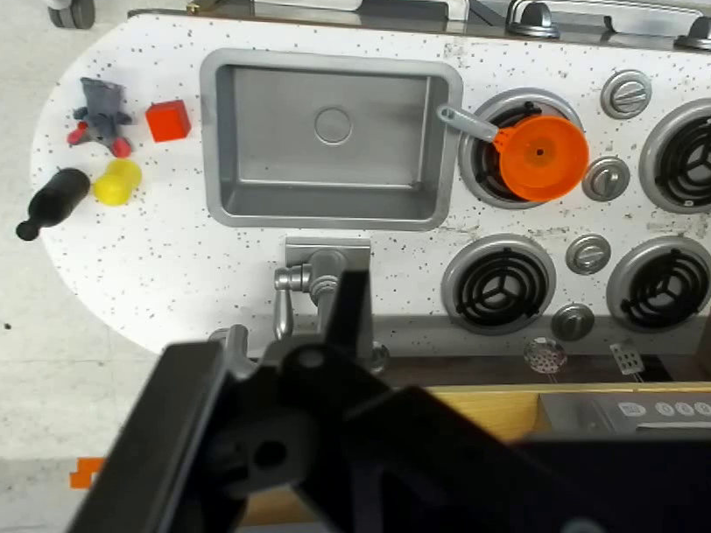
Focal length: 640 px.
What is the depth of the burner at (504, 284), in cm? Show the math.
True size ~ 12.9 cm
Edge pixels: (442, 284), (553, 284)
Apparent size = 553 - 442 = 111 px
Distance from the camera = focal length * true size / apparent size = 640 * 12.9 / 111 = 74.4 cm
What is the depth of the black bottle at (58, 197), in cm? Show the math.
True size ~ 8.6 cm
Edge pixels: (19, 237), (83, 173)
Apparent size = sqrt((83 - 19)**2 + (237 - 173)**2) = 91 px
Distance from the camera = focal length * true size / apparent size = 640 * 8.6 / 91 = 60.5 cm
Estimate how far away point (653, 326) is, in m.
0.789
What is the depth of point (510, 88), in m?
0.640
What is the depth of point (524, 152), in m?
0.639
